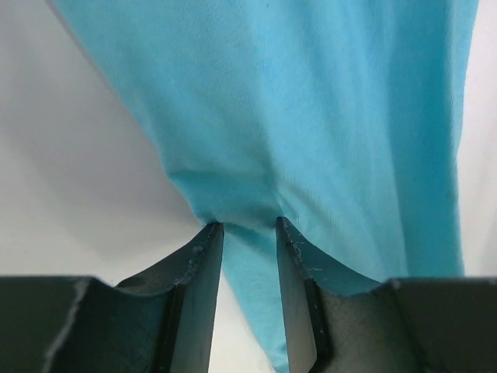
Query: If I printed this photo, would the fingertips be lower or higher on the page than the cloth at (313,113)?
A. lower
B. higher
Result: A.
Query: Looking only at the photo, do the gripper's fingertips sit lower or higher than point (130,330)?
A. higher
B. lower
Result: A.
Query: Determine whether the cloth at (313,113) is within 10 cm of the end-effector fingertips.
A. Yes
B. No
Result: A.
